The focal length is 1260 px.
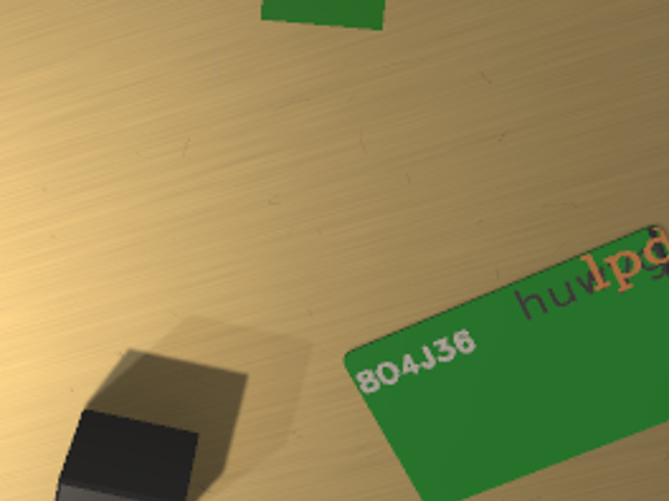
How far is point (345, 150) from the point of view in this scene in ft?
0.98

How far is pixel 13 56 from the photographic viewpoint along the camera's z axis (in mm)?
289

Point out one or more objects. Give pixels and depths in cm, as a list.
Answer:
- card (541, 370): 32.4 cm

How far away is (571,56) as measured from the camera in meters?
0.29

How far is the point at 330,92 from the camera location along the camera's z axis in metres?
0.29
